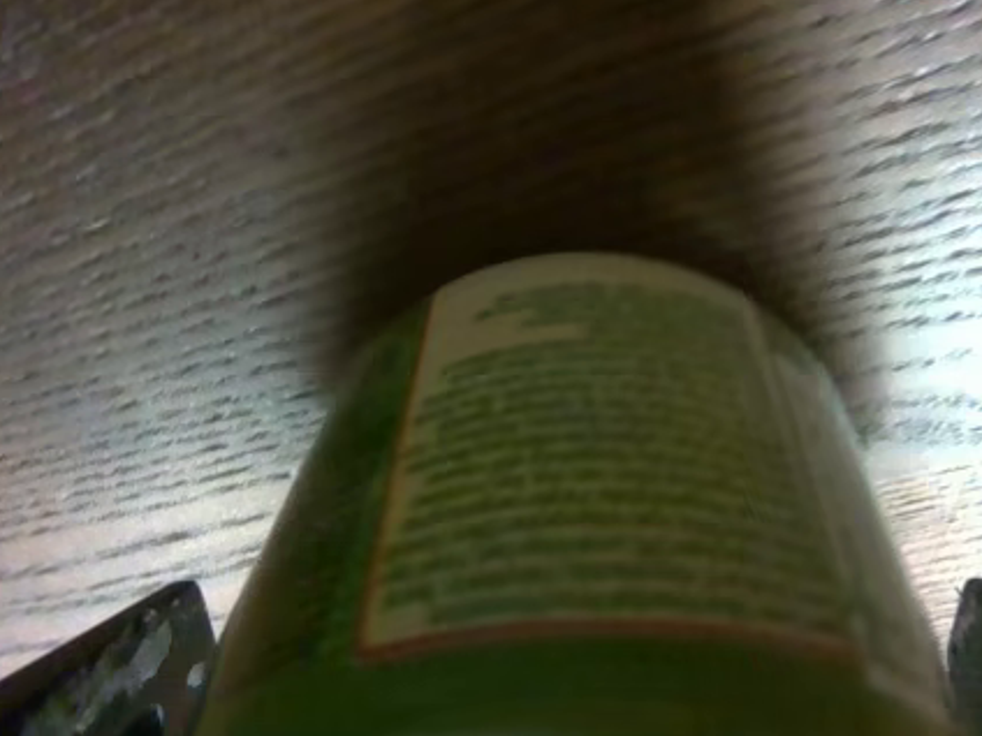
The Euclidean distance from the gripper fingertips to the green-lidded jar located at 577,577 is 2.0 in.
